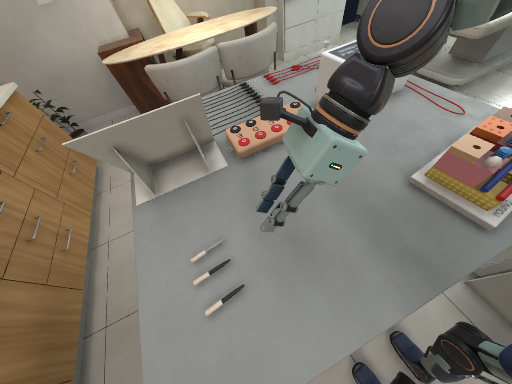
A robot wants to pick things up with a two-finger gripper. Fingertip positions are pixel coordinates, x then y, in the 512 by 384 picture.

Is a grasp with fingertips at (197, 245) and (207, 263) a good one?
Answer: Yes

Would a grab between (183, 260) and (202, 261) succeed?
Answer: No

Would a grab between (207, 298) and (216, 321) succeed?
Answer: Yes

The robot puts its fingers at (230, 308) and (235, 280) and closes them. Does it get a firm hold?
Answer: No

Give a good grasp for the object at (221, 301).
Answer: [[214, 294], [224, 314]]

